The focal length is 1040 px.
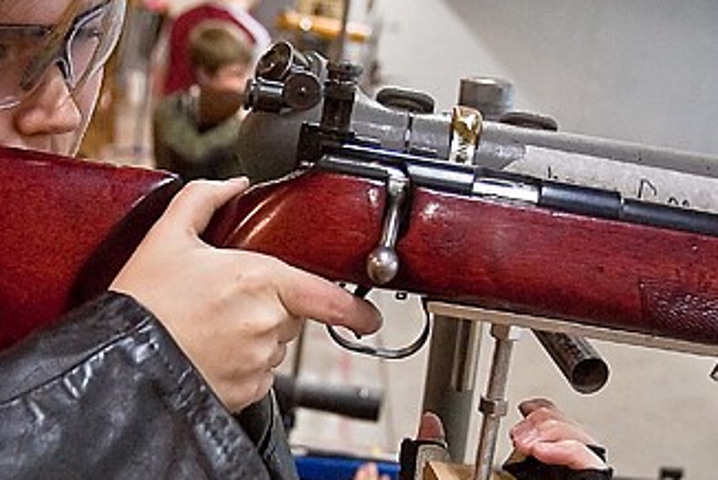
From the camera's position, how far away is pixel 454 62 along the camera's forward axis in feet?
13.7

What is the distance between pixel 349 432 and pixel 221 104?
1.00 m

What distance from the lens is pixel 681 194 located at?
2.43 feet

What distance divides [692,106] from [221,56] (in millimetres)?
2041

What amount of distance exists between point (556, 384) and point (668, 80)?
103cm

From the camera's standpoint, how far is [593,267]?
734 mm

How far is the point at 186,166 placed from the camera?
2.88 meters

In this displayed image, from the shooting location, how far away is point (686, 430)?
106 inches

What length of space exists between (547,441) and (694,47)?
0.90 m

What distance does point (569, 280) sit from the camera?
738 mm

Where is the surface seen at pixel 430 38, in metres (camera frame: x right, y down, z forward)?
(0.42, -1.21, 6.42)

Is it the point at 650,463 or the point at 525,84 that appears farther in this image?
the point at 650,463

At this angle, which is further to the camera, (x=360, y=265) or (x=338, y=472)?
(x=338, y=472)

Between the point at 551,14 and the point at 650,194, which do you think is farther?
the point at 551,14

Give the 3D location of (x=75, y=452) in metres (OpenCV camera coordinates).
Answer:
(-0.14, 0.10, 0.50)

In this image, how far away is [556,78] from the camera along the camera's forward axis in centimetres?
162

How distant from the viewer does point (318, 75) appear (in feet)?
2.45

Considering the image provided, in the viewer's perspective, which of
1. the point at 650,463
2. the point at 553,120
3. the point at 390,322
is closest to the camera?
the point at 553,120

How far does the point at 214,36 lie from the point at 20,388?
2.72 metres

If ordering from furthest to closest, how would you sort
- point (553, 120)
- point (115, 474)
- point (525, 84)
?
point (525, 84) → point (553, 120) → point (115, 474)

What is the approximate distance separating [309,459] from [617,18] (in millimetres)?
983

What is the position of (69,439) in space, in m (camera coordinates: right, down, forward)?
(-0.14, 0.10, 0.50)

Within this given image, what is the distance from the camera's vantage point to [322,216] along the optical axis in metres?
0.72
